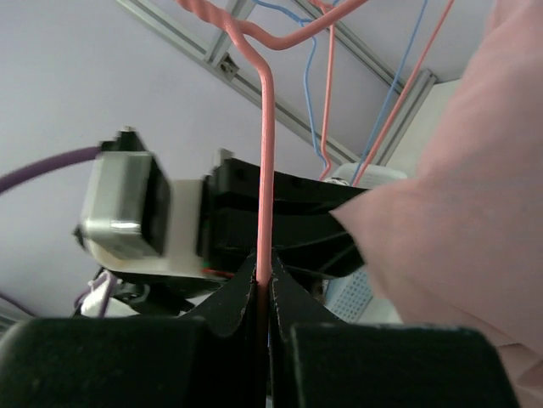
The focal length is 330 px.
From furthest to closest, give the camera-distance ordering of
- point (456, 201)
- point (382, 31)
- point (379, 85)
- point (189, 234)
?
point (379, 85) → point (382, 31) → point (189, 234) → point (456, 201)

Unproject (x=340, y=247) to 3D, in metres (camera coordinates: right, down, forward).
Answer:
(0.041, 0.024, 0.198)

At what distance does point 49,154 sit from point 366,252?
77.7 centimetres

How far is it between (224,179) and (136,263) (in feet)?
0.21

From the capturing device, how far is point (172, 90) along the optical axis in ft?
2.51

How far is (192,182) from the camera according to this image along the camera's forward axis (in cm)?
19.3

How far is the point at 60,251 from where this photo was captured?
76.1 centimetres

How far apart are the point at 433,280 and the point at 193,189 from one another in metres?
0.13

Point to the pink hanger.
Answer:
(265, 170)

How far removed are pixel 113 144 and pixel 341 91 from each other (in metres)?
0.85

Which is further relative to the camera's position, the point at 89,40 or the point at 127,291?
the point at 89,40

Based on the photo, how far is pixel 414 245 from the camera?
15.6 centimetres

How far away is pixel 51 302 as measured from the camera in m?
0.78

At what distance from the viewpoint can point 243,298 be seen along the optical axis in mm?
88

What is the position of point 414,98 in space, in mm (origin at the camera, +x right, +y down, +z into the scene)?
(365, -277, 843)

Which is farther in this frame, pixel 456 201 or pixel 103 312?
pixel 103 312

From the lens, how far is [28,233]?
2.417 feet

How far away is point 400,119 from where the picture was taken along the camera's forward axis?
2.765 feet
